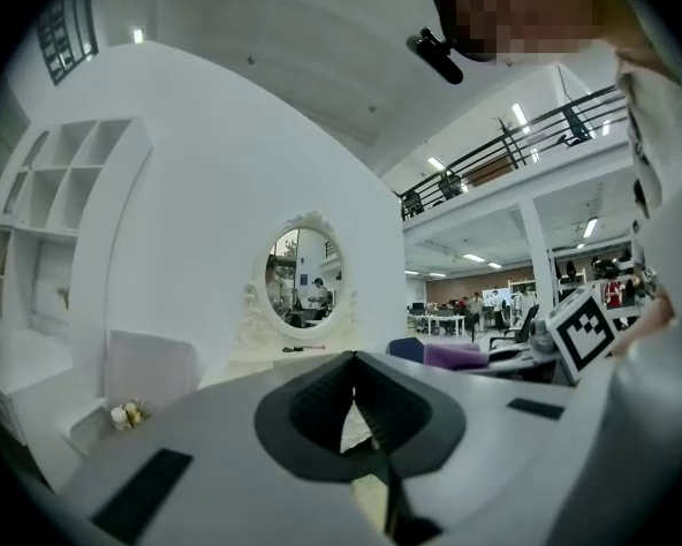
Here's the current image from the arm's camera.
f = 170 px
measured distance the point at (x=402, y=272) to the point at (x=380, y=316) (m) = 0.4
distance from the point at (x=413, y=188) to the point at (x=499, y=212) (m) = 2.1
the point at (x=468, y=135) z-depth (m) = 2.7
